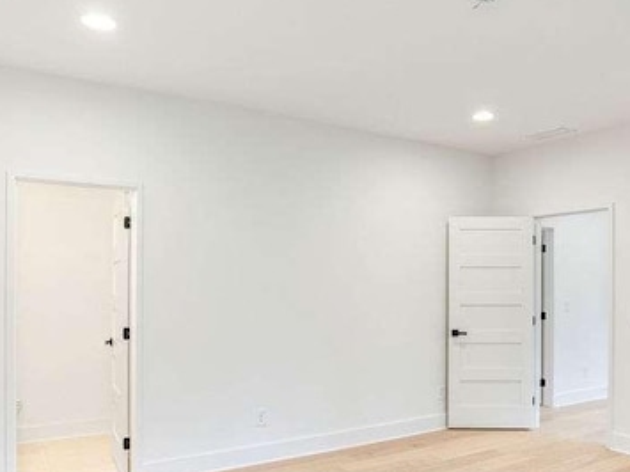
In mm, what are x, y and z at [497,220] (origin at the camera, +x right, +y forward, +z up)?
(1783, 5371, 145)

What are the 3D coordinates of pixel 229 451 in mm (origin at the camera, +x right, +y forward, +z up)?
(-631, 4308, -1639)

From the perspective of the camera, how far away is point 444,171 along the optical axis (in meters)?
5.59

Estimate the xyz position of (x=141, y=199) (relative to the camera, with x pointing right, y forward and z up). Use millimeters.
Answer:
(-1188, 4192, 240)

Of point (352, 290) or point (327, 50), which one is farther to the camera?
point (352, 290)

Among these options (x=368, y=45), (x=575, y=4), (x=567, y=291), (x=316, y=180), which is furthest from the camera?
(x=567, y=291)

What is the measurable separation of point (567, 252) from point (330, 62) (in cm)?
433

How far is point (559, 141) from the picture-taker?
16.9 feet

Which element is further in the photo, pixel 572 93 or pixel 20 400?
pixel 20 400

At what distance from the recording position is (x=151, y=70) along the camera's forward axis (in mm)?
3854

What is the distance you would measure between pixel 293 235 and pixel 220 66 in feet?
4.88

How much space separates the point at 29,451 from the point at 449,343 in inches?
149

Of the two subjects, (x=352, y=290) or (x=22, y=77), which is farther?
(x=352, y=290)

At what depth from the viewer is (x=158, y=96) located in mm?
4305

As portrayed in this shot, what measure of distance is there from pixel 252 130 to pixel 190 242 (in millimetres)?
1014

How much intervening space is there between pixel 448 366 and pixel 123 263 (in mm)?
3053

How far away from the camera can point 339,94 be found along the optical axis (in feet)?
13.8

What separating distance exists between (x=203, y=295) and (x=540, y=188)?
330cm

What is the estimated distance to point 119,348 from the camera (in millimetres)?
4460

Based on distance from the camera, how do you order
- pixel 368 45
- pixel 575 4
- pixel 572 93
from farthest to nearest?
pixel 572 93
pixel 368 45
pixel 575 4

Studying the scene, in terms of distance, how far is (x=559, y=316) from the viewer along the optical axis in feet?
21.0

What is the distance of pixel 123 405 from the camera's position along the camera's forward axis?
170 inches

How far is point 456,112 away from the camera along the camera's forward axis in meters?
4.51
